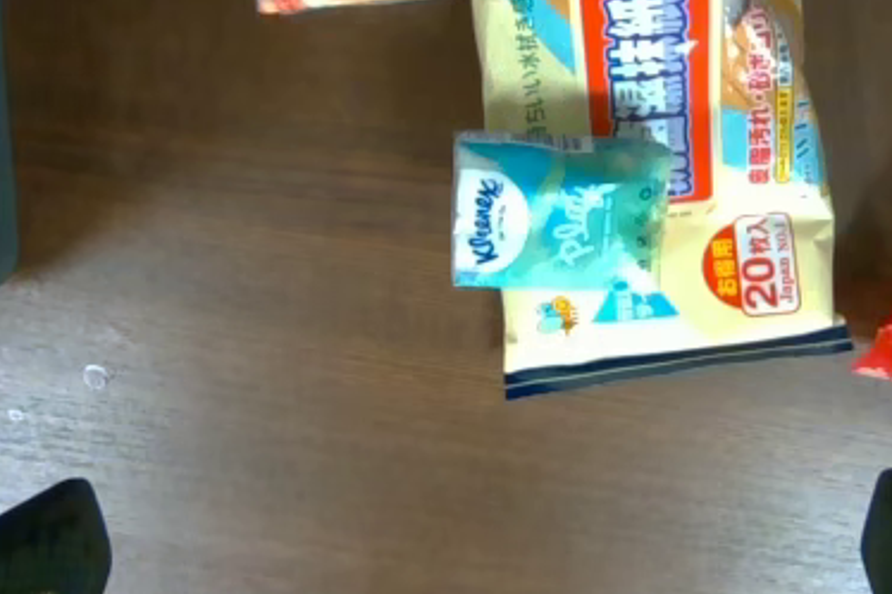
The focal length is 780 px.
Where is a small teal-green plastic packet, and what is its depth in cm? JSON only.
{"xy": [561, 196], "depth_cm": 26.0}
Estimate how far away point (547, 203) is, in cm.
26.1
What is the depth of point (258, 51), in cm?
31.2
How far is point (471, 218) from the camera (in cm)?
26.4
